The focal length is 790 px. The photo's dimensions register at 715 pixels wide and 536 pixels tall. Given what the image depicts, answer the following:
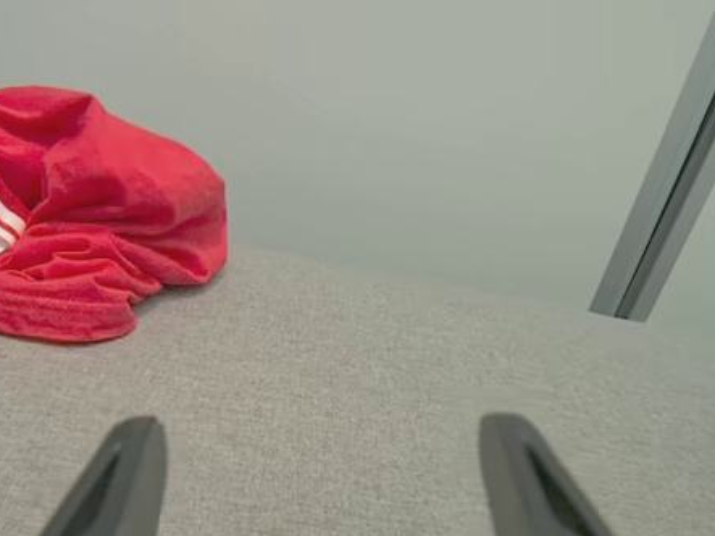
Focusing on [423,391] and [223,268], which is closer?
[423,391]

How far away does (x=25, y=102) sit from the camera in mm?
375

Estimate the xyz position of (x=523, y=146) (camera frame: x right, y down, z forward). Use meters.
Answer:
(0.154, -0.110, 0.757)

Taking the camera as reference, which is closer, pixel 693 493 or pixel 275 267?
pixel 693 493

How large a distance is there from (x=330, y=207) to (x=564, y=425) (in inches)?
18.53

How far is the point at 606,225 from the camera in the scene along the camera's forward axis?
78.9cm

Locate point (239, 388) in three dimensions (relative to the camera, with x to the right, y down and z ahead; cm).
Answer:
(-4.8, 5.0, 32.2)

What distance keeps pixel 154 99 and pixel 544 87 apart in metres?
0.35

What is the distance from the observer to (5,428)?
271 millimetres

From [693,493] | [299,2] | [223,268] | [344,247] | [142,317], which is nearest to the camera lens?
[693,493]

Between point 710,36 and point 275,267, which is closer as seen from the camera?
point 275,267

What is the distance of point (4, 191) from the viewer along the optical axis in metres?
0.36

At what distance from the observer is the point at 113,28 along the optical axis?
0.72 m

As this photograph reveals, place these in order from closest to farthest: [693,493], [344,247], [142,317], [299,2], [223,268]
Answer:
[693,493], [142,317], [223,268], [299,2], [344,247]

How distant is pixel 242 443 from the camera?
0.949 ft

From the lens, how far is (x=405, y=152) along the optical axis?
760 millimetres

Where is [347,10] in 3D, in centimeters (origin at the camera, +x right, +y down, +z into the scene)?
(-0.7, -21.7, 71.3)

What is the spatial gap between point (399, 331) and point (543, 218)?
420 mm

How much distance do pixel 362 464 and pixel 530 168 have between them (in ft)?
1.73

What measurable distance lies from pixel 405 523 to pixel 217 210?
0.21 m

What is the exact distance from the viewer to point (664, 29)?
71.7 cm

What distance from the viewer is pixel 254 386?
325mm

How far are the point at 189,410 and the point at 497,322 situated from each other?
20.2 cm
